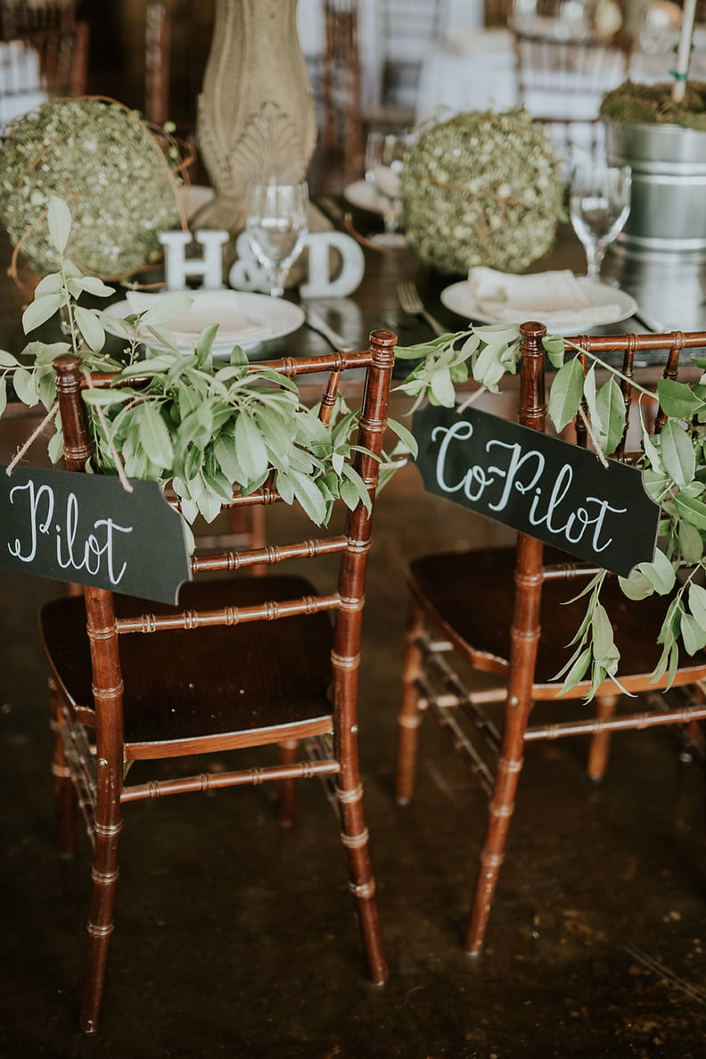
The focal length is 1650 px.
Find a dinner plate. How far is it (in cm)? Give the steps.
Pixel: (568, 326)
Edges: (442, 304), (636, 306)
Size in pixels = √((636 - 442)² + (306 - 304)²) = 194 px
True size ≈ 27.6 cm
Distance from the camera = focal length · true size / size in pixels = 1650 · 27.6 / 194 = 234.7 cm
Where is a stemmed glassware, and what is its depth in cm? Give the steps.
Pixel: (598, 208)
Edges: (592, 278), (603, 160)
Size in pixels = √((603 - 592)² + (278 - 160)²) = 119 px
True size ≈ 17.5 cm
Distance from the camera = focal length · true size / size in pixels = 1650 · 17.5 / 119 = 242.6 cm
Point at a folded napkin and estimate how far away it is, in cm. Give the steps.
Pixel: (537, 298)
Edges: (470, 287), (619, 311)
Size in pixels = √((619 - 470)² + (311 - 287)²) = 151 px
True size ≈ 21.5 cm
Distance from the camera = focal length · true size / size in pixels = 1650 · 21.5 / 151 = 234.9 cm
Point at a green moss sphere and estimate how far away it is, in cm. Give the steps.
Pixel: (480, 193)
Edges: (419, 252), (544, 134)
Size in pixels = √((544 - 419)² + (252 - 134)²) = 172 px
True size ≈ 25.1 cm
Distance from the camera = focal length · true size / size in pixels = 1650 · 25.1 / 172 = 240.8 cm
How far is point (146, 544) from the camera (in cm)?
183.8
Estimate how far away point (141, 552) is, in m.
1.843
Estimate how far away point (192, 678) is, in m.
2.137
